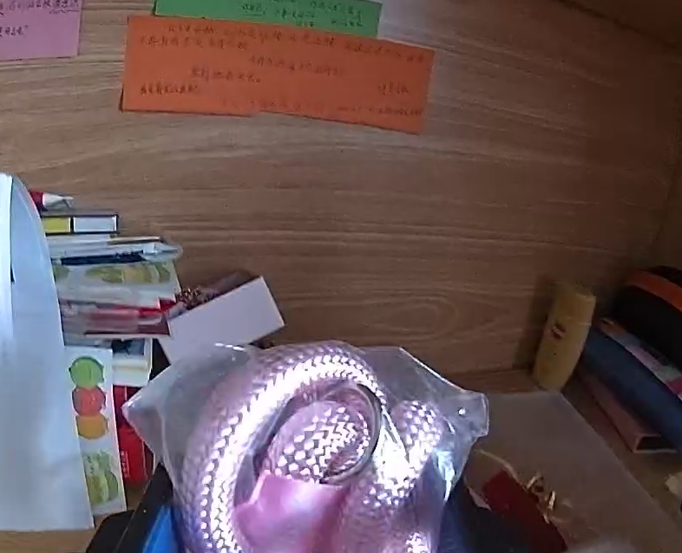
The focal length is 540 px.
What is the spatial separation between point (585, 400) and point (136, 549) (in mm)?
483

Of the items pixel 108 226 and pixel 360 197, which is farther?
pixel 360 197

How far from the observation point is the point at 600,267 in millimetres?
504

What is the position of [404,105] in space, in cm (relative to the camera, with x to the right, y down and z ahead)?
(4.6, -12.4, 36.9)

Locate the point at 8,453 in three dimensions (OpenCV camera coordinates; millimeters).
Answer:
(-170, 87, 223)

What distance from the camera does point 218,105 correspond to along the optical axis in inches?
12.79

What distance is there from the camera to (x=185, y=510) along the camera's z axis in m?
0.09

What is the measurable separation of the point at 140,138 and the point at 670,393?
44.9 cm

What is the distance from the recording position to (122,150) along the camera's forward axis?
31.3 cm

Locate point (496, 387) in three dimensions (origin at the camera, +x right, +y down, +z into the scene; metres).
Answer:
(0.145, 0.100, 0.472)

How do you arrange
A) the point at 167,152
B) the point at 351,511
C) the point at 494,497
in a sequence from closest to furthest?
the point at 351,511, the point at 494,497, the point at 167,152

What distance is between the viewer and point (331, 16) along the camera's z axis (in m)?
0.32

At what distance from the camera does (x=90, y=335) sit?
241 millimetres

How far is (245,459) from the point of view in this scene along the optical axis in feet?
0.33

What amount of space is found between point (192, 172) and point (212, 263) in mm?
67

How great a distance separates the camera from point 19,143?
28.5 centimetres

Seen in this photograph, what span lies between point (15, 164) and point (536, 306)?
455 millimetres

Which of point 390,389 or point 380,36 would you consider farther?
point 380,36

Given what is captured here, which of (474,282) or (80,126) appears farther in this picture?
(474,282)

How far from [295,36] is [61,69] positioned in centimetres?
14.9

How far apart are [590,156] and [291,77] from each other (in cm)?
28.4

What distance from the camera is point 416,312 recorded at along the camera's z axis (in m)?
0.44

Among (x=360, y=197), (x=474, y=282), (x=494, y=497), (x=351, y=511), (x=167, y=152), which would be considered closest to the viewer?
(x=351, y=511)
